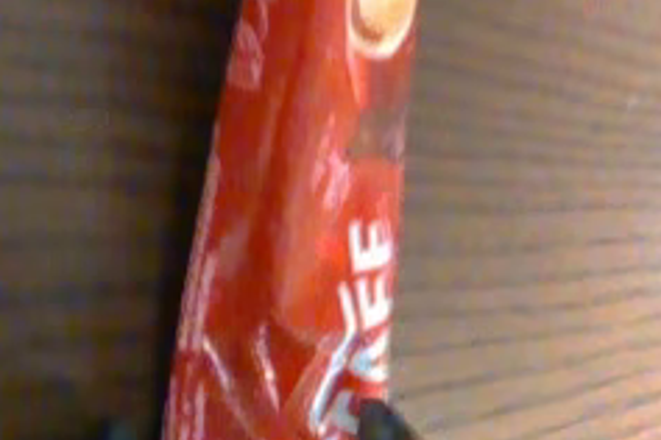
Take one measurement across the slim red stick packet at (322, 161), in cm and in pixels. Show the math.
Actual size ≈ 2.0 cm
Edges: (214, 152), (400, 168)
Apparent size = √((400 - 214)² + (168 - 152)²) = 187 px
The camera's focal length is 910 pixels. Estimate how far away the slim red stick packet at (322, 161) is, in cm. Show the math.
Distance from the camera = focal length × actual size / apparent size = 910 × 2.0 / 187 = 9.7 cm
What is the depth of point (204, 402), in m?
0.092
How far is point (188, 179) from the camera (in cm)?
9.9
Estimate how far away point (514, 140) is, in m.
0.136
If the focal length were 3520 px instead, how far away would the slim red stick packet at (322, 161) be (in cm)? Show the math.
Distance from the camera = focal length × actual size / apparent size = 3520 × 2.0 / 187 = 37.6 cm
